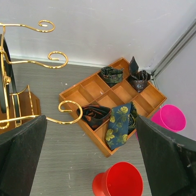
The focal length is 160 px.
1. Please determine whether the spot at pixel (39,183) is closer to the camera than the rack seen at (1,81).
no
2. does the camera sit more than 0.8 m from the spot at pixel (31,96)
no
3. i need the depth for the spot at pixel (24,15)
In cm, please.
51.3 cm
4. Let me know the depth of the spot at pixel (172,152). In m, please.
0.083 m
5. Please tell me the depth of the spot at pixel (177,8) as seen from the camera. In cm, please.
54.6 cm
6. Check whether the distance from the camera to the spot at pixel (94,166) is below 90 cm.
yes
